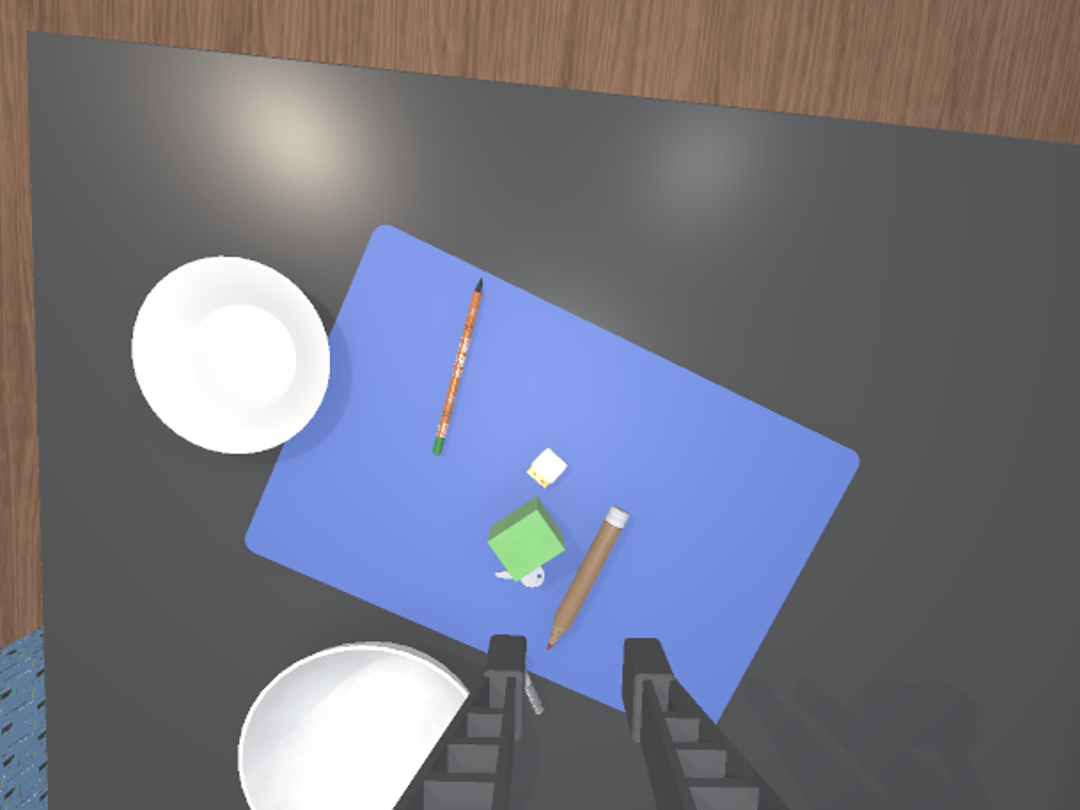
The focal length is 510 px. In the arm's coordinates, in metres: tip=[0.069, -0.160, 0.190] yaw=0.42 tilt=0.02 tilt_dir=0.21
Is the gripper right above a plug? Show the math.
Plug: at (547, 467)
Going straight down, the gripper lands at: (548, 465)
Gap right in the picture ≈ -0.001 m
Gap up in the picture ≈ -0.001 m
Picture right, in the arm's axes = (cos(yaw), sin(yaw)) = (cos(0.42), sin(0.42)) = (0.913, 0.408)
Picture up, in the arm's axes = (-sin(yaw), cos(yaw)) = (-0.408, 0.913)
Move = gap right × picture right + gap up × picture up = -0.001 × (0.913, 0.408) + (-0.001) × (-0.408, 0.913) = (-0.001, -0.001) m
Target = tip + move = (0.069, -0.160) + (-0.001, -0.001) = (0.068, -0.161) m
Distance to move = √((-0.001)² + (-0.001)²) = 0.001 m
Lined up (within 0.02 m)? 0.001 < 0.02, so yes
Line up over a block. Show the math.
Block: at (525, 539)
Going straight down, the gripper lands at: (548, 465)
Gap right in the picture ≈ -0.017 m
Gap up in the picture ≈ -0.050 m
Picture right, in the arm's axes = (cos(yaw), sin(yaw)) = (cos(0.42), sin(0.42)) = (0.913, 0.408)
Picture up, in the arm's axes = (-sin(yaw), cos(yaw)) = (-0.408, 0.913)
Move = gap right × picture right + gap up × picture up = -0.017 × (0.913, 0.408) + (-0.050) × (-0.408, 0.913) = (0.005, -0.053) m
Target = tip + move = (0.069, -0.160) + (0.005, -0.053) = (0.074, -0.213) m
Distance to move = √(0.005² + (-0.053)²) = 0.053 m
Lined up before moving (within 0.02 m)? 0.053 ≥ 0.02, so no
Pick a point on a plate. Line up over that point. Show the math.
Plate: at (231, 355)
Going straight down, the gripper lands at: (548, 465)
Gap right in the picture ≈ -0.247 m
Gap up in the picture ≈ 0.081 m
Picture right, in the arm's axes = (cos(yaw), sin(yaw)) = (cos(0.42), sin(0.42)) = (0.913, 0.408)
Picture up, in the arm's axes = (-sin(yaw), cos(yaw)) = (-0.408, 0.913)
Move = gap right × picture right + gap up × picture up = -0.247 × (0.913, 0.408) + 0.081 × (-0.408, 0.913) = (-0.259, -0.027) m
Target = tip + move = (0.069, -0.160) + (-0.259, -0.027) = (-0.190, -0.187) m
Distance to move = √((-0.259)² + (-0.027)²) = 0.260 m
Lined up before moving (within 0.02 m)? 0.260 ≥ 0.02, so no
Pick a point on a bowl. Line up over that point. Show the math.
Bowl: at (343, 741)
Going straight down, the gripper lands at: (548, 465)
Gap right in the picture ≈ -0.169 m
Gap up in the picture ≈ -0.243 m
Picture right, in the arm's axes = (cos(yaw), sin(yaw)) = (cos(0.42), sin(0.42)) = (0.913, 0.408)
Picture up, in the arm's axes = (-sin(yaw), cos(yaw)) = (-0.408, 0.913)
Move = gap right × picture right + gap up × picture up = -0.169 × (0.913, 0.408) + (-0.243) × (-0.408, 0.913) = (-0.055, -0.291) m
Target = tip + move = (0.069, -0.160) + (-0.055, -0.291) = (0.014, -0.451) m
Distance to move = √((-0.055)² + (-0.291)²) = 0.296 m
Lined up before moving (within 0.02 m)? 0.296 ≥ 0.02, so no
